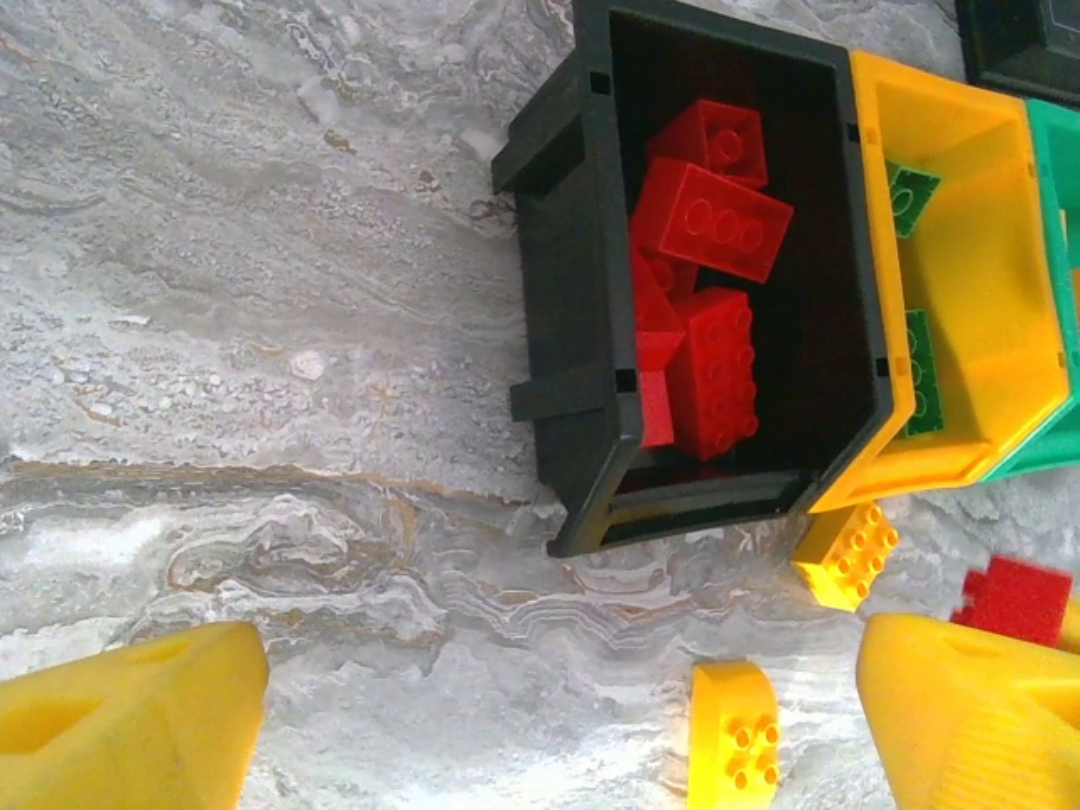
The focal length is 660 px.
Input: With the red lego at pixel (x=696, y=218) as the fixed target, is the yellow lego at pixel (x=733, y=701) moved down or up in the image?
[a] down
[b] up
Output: [b]
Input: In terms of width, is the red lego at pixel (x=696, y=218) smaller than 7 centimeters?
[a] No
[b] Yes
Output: [b]
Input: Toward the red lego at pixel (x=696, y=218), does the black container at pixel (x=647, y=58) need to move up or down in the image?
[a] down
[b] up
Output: [a]
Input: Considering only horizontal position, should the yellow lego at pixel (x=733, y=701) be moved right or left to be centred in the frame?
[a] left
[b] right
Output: [a]
